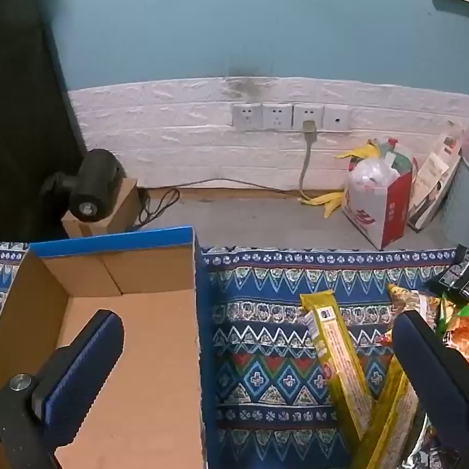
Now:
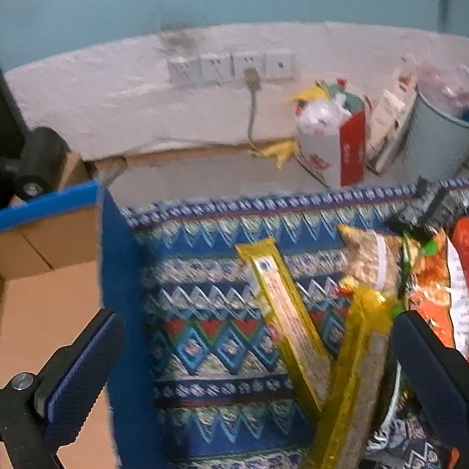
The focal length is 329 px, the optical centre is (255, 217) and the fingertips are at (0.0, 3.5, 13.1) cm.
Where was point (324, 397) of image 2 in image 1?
[365, 428]
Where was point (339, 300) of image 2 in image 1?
[382, 347]
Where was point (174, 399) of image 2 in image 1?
[235, 422]
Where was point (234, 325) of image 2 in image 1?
[293, 362]
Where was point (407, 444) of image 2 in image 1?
out of view
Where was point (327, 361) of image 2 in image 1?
[370, 399]
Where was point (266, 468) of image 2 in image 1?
out of view
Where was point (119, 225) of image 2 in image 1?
[201, 266]
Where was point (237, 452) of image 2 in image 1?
out of view
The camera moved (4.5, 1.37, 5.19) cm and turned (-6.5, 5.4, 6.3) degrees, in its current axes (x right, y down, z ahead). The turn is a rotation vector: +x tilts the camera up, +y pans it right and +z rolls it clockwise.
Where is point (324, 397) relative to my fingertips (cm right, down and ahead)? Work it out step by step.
Match in image 1: (365, 428)
Lens distortion: too large to triangulate
Depth: about 24.8 cm
Right of the camera: about 5.9 cm
Down from the camera: about 15.5 cm
From the fingertips = (right, down, depth) - fingertips = (5.9, 15.5, 24.8) - (0.0, 3.5, 13.1) = (5.9, 12.0, 11.7) cm
Between the fingers? no
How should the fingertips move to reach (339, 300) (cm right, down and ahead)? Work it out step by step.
Match in image 1: (382, 347)
Lens distortion: too large to triangulate
Depth: about 34.1 cm
Right of the camera: about 9.1 cm
Down from the camera: about 8.9 cm
From the fingertips = (right, down, depth) - fingertips = (9.1, 8.9, 34.1) - (0.0, 3.5, 13.1) = (9.1, 5.4, 21.0) cm
Between the fingers? no
